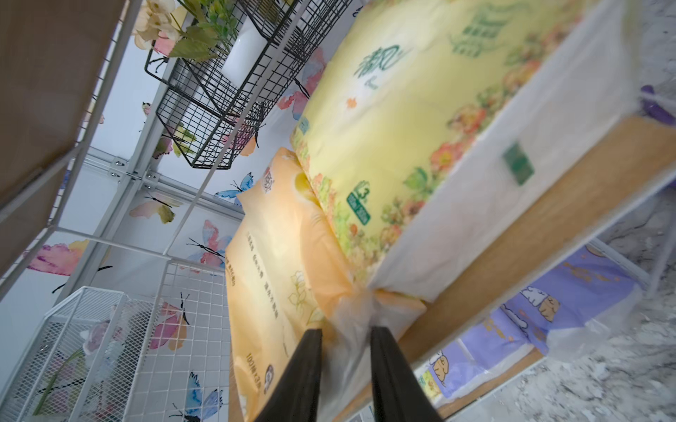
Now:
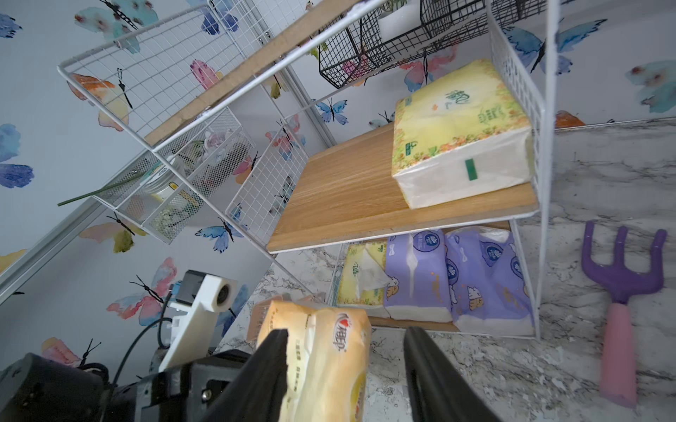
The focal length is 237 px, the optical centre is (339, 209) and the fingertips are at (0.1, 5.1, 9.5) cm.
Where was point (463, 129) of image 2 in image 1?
[451, 95]
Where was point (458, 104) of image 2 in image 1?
[389, 68]
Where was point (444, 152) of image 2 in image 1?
[451, 167]
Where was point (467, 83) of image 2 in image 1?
[377, 34]
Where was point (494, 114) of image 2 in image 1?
[491, 23]
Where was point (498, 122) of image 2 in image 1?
[525, 23]
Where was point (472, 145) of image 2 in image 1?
[510, 110]
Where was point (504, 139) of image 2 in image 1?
[579, 44]
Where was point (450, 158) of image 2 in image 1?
[473, 171]
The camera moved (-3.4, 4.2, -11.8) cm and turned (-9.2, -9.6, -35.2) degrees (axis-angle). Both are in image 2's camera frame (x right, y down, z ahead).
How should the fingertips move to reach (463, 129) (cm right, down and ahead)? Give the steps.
In image 1: (451, 95)
Lens distortion: small
Corrected for the turn = (451, 95) rotated by (9.2, 9.6, 35.2) degrees = (583, 149)
Shift in x = 583 - 463 = 120 px
Pixels from centre = 583 - 339 = 244 px
Depth = (focal length · move right - pixels from centre · move ahead) / shift = (237 · (-3.4) - 244 · (-11.8)) / 120 = (-805.8 - (-2879.2)) / 120 = 2073.4 / 120 = 17.3 cm
Right of the camera ≈ 9.1 cm
Down from the camera ≈ -5.4 cm
Offset = (right, down, depth) - fingertips = (9.1, -5.4, 17.3) - (0.1, 5.1, 9.5) = (9.0, -10.5, 7.8) cm
Would the fingertips close on that exact spot? no
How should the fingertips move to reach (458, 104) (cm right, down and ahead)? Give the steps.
In image 1: (389, 68)
Lens distortion: small
Corrected for the turn = (389, 68) rotated by (9.2, 9.6, 35.2) degrees = (540, 79)
Shift in x = 540 - 458 = 82 px
Pixels from centre = 540 - 339 = 201 px
Depth = (focal length · move right - pixels from centre · move ahead) / shift = (237 · (-3.4) - 201 · (-11.8)) / 82 = (-805.8 - (-2371.8)) / 82 = 1566 / 82 = 19.1 cm
Right of the camera ≈ 9.7 cm
Down from the camera ≈ -7.9 cm
Offset = (right, down, depth) - fingertips = (9.7, -7.9, 19.1) - (0.1, 5.1, 9.5) = (9.6, -13.0, 9.6) cm
Would the fingertips close on that exact spot? no
